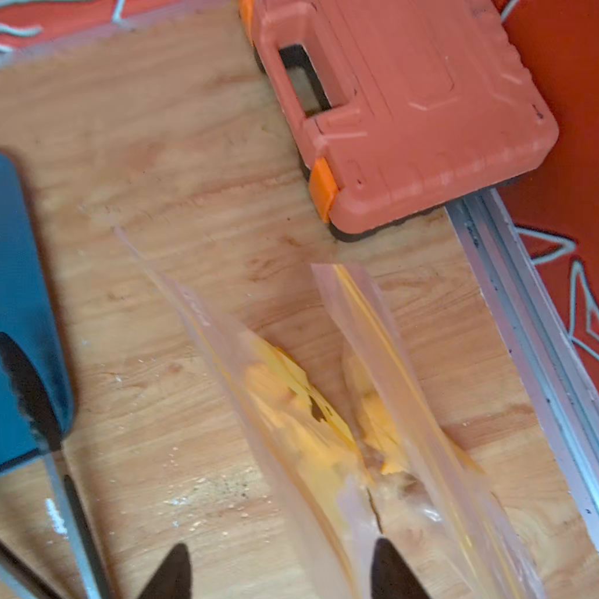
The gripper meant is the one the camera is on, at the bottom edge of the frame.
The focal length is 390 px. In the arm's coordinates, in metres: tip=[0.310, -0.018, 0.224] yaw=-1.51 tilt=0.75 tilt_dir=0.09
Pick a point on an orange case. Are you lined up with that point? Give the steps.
Orange case: at (402, 103)
Spot straight below the gripper: (292, 494)
Error right in the picture ≈ 0.087 m
Error up in the picture ≈ 0.281 m
Picture right, in the arm's axes = (cos(yaw), sin(yaw)) = (cos(-1.51), sin(-1.51)) = (0.061, -0.998)
Picture up, in the arm's axes = (-sin(yaw), cos(yaw)) = (0.998, 0.061)
Move = error right × picture right + error up × picture up = 0.087 × (0.061, -0.998) + 0.281 × (0.998, 0.061) = (0.286, -0.070) m
Target = tip + move = (0.310, -0.018) + (0.286, -0.070) = (0.596, -0.088) m
Distance to move = √(0.286² + (-0.070)²) = 0.294 m
Lined up (within 0.02 m)? 0.294 ≥ 0.02, so no
